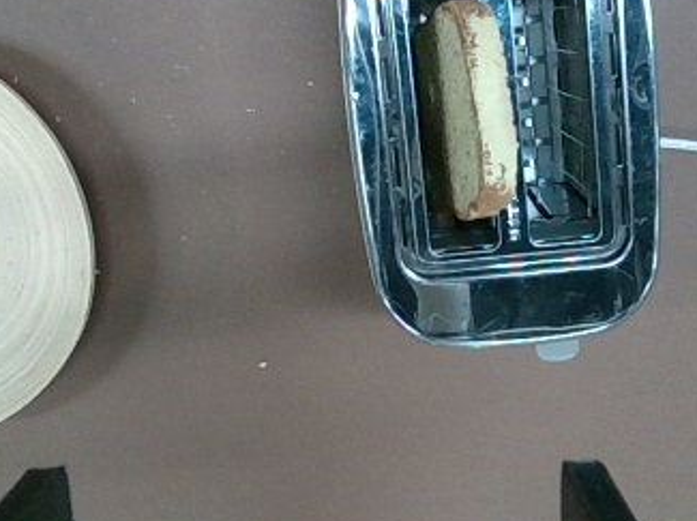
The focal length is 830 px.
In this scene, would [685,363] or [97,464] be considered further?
[97,464]

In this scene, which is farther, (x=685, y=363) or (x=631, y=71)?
(x=685, y=363)

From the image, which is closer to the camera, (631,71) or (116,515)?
(631,71)

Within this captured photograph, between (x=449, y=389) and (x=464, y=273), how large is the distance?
229 mm

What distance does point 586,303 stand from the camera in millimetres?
426

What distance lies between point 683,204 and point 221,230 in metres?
0.336

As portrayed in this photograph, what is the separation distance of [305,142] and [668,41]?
264 mm

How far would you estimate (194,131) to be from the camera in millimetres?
602

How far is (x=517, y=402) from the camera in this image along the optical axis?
63.7 cm

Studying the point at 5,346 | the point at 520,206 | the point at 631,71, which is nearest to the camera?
the point at 631,71

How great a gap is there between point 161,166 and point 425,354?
0.792 feet

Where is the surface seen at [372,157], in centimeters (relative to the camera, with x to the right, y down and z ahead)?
(1.2, -5.3, 41.7)

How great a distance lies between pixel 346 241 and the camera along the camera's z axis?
61.4 cm

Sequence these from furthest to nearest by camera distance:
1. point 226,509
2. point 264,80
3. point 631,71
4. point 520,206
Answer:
1. point 226,509
2. point 264,80
3. point 520,206
4. point 631,71

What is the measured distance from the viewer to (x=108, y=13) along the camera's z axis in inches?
23.01

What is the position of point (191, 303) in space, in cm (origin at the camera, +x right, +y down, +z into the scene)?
(-11.8, 3.1, 63.8)

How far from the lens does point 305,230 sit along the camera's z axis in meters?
0.615

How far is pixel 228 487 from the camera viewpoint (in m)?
0.675

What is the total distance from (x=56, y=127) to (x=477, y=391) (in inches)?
14.57

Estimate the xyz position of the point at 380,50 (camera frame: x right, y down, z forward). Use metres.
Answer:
(0.016, -0.104, 0.404)

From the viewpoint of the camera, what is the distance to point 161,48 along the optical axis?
58.8 cm

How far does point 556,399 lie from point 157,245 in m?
0.322

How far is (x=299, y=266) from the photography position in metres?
0.623
